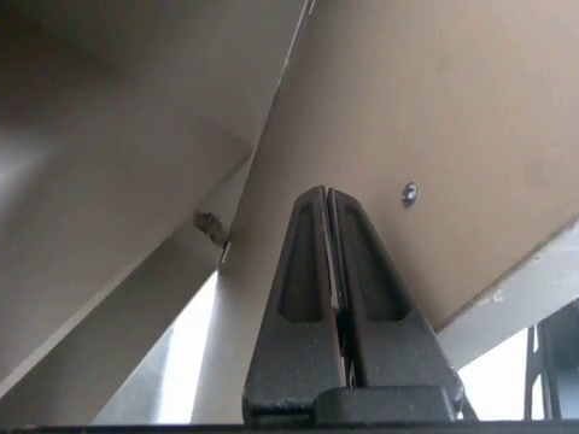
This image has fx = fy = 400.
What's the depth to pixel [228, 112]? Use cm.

48.0 centimeters.

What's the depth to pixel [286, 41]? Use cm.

39.8 centimeters.

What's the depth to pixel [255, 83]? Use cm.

44.2 centimeters.

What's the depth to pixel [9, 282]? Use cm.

29.4 centimeters.

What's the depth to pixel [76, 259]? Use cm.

32.3 centimeters.

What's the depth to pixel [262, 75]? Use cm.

43.2 centimeters.

